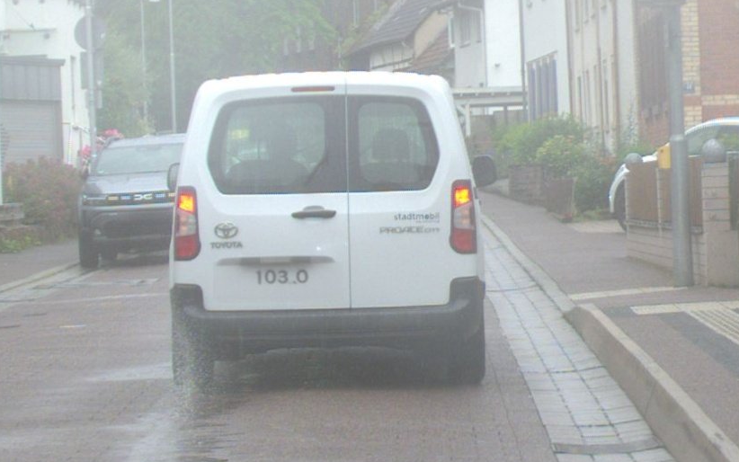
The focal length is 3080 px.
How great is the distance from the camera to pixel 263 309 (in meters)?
16.7

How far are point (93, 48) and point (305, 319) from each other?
47937 mm

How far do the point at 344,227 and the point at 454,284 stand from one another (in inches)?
26.2

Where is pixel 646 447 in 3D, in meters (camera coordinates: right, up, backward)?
(1.31, -1.02, -14.54)

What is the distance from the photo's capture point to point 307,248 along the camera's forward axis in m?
16.6

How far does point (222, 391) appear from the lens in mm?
16715

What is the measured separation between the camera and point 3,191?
4517 cm

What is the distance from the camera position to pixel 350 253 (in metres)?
16.6

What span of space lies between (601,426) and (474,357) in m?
2.14

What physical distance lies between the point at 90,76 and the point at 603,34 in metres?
18.0

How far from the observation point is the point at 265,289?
1669 cm

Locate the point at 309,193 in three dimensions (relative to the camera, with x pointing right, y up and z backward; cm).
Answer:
(-32, 20, -1667)

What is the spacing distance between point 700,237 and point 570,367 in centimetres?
718

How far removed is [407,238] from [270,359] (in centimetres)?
111

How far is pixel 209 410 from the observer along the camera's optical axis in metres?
16.2

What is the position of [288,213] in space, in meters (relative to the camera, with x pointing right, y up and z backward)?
(-0.44, 0.09, -16.65)

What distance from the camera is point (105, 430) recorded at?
606 inches

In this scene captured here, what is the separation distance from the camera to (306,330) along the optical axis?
654 inches
